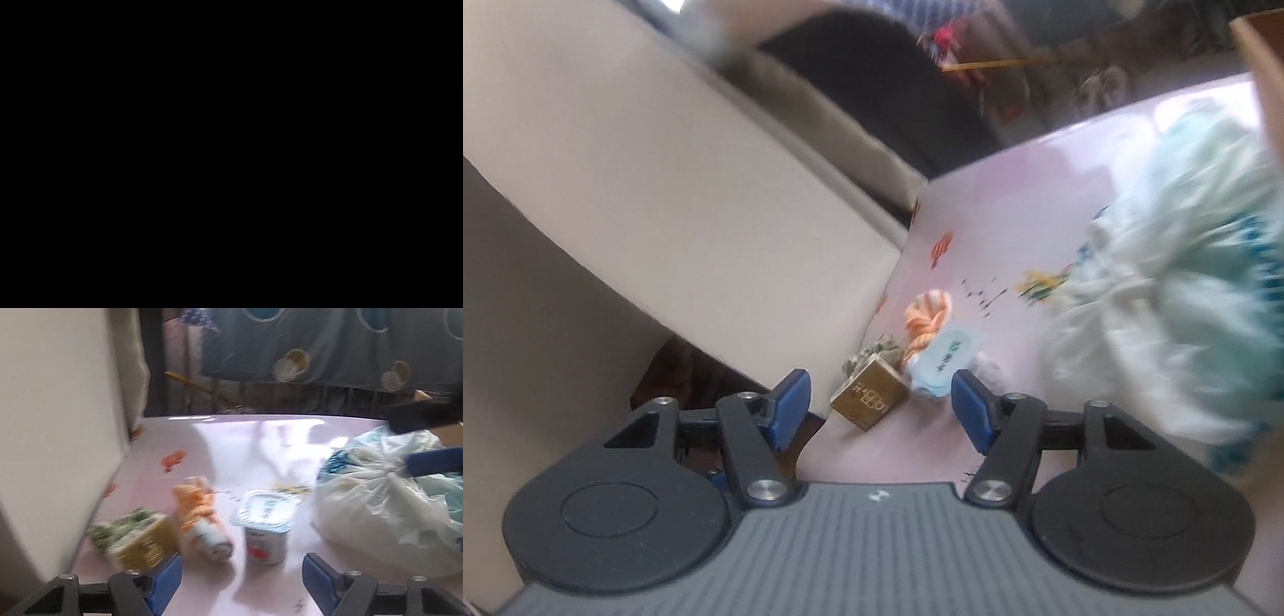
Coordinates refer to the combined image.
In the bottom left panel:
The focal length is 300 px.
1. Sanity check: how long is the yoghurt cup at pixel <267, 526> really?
Roughly 3.2 in
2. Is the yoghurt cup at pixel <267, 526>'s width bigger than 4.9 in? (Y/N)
N
